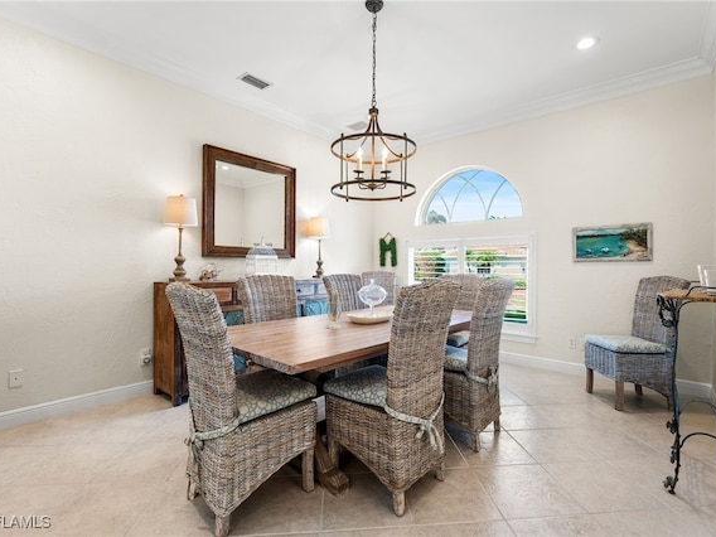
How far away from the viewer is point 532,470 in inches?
75.8

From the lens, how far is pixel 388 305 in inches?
142

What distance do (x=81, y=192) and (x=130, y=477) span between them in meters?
2.12

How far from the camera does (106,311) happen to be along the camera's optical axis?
2921mm

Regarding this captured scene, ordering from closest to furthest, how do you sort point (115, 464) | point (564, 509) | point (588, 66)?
point (564, 509) → point (115, 464) → point (588, 66)

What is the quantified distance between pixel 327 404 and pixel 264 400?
373 mm

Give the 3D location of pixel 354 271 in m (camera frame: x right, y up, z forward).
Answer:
(-0.04, -0.05, 5.18)

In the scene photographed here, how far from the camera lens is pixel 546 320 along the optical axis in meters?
3.82

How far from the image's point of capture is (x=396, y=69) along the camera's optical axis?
3.19 meters

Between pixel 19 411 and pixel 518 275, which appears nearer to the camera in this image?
pixel 19 411

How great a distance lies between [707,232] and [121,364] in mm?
5108

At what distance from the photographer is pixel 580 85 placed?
3.39 metres

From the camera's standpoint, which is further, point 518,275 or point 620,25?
point 518,275

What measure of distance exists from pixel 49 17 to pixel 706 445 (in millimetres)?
5236

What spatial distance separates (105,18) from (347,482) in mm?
3471

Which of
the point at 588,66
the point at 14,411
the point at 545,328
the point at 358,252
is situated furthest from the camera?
the point at 358,252

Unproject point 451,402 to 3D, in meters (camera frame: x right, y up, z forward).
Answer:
(0.60, -0.85, 2.22)

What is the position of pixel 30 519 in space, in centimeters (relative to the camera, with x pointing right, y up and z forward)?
(-145, -112, 161)

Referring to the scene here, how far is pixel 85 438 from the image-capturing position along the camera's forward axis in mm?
2352

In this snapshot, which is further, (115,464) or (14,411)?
(14,411)

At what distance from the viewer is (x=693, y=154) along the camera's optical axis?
301 cm

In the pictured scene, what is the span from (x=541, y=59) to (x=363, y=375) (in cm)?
303

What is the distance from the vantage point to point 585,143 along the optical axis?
3.56 metres
